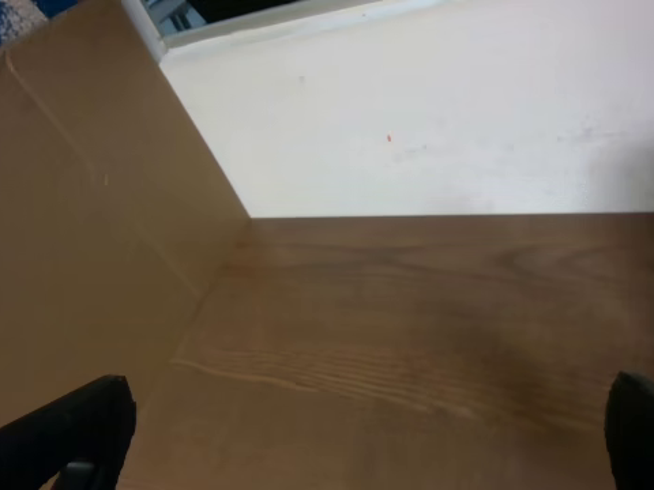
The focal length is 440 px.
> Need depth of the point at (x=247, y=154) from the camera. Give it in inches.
31.9 in
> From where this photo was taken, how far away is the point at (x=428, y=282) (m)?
0.681 m
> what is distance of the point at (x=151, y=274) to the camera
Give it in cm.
72.3 cm
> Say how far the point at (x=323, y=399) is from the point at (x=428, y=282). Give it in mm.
236 mm
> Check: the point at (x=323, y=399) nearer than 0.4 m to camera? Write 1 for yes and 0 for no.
0
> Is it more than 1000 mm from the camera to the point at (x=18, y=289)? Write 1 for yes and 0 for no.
0
